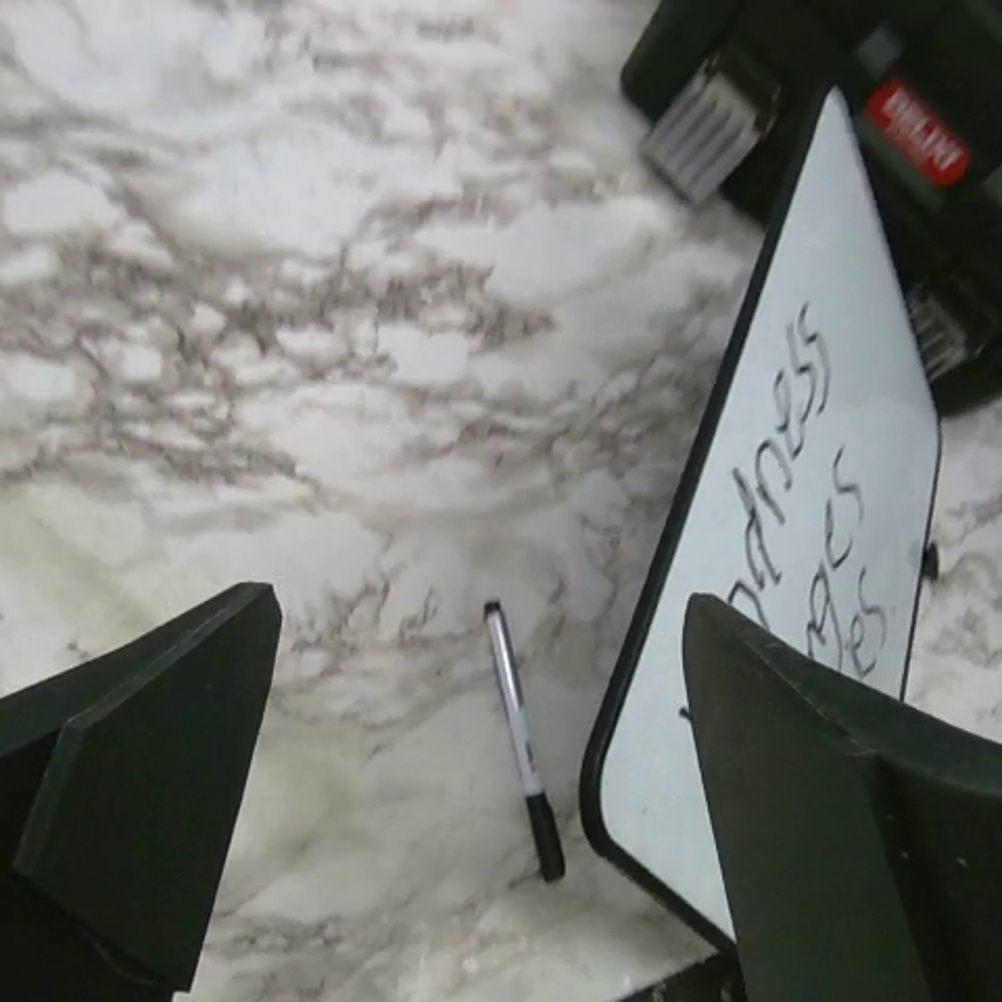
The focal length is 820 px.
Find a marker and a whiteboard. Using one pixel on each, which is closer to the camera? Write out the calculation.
Marker: at (502, 646), depth: about 43.1 cm
Whiteboard: at (798, 522), depth: about 37.6 cm
Compare the depths: 37.6 < 43.1
Closer to the camera: whiteboard
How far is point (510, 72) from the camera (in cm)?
60.7
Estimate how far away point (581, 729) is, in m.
0.440
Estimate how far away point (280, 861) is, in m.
0.358
